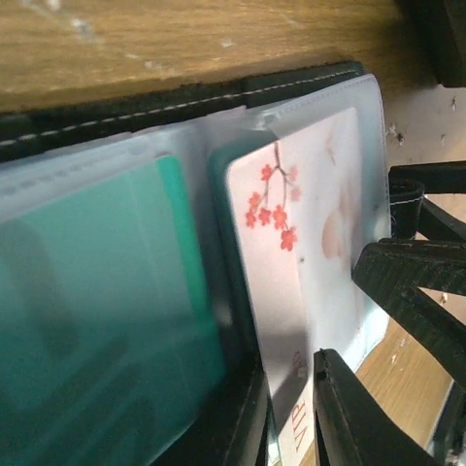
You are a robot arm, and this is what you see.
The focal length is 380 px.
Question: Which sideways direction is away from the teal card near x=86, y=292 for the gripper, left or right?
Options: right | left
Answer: right

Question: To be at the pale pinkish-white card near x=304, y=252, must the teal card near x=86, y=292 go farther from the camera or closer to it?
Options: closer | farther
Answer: farther

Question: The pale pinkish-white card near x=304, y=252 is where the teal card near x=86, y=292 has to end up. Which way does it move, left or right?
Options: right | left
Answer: right

